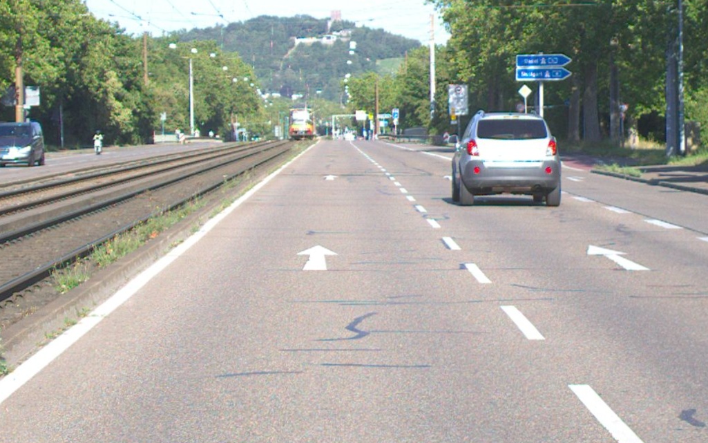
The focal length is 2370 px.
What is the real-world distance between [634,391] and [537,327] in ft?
13.8

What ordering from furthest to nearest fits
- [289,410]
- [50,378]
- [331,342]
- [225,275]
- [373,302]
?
[225,275]
[373,302]
[331,342]
[50,378]
[289,410]

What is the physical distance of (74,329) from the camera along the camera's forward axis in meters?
17.2

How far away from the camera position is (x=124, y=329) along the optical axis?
684 inches

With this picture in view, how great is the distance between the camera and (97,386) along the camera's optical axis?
13677 millimetres

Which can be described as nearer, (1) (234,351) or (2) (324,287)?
(1) (234,351)

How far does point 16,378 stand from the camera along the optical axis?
46.1 ft

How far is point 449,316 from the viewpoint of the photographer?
734 inches

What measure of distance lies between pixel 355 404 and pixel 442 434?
1281 mm

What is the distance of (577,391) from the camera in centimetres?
1353

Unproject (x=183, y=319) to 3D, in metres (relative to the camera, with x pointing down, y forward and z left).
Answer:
(0.74, 18.19, 1.31)

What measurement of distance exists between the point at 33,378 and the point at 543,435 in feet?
12.4

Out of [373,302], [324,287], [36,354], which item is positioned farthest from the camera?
[324,287]

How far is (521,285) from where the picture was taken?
22008 millimetres

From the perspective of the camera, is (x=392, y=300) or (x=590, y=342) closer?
(x=590, y=342)

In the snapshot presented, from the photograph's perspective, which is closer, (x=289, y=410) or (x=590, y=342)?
(x=289, y=410)

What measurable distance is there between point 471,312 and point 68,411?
23.0 feet

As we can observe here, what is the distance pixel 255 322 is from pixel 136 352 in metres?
2.48

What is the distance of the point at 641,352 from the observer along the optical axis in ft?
51.8

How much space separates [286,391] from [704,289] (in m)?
8.93

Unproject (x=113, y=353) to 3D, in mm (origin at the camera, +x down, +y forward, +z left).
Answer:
(862, 15611, 1583)

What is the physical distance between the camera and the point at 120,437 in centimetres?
1150

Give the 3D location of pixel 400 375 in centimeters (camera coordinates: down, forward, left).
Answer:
(92, 1433, -28)
